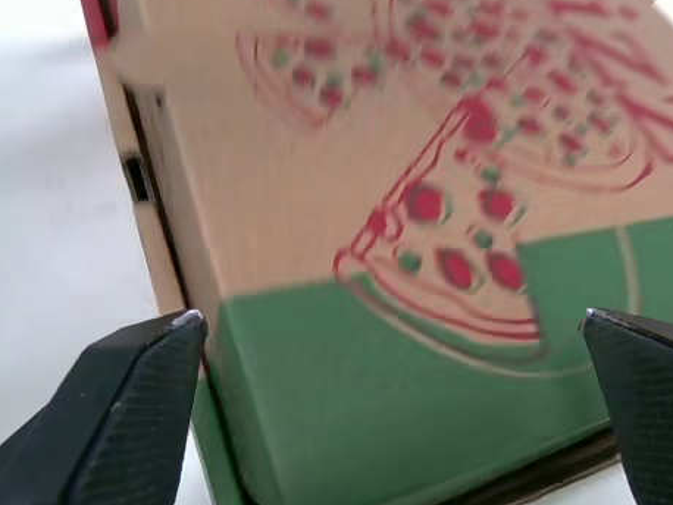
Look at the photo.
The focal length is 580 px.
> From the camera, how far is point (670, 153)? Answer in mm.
175 millimetres.
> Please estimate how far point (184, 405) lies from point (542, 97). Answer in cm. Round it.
14 centimetres.
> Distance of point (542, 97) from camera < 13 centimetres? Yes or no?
No.
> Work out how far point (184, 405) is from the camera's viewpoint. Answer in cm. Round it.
9 centimetres.
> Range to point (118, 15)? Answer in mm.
180 millimetres.
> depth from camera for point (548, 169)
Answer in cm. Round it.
16 centimetres.
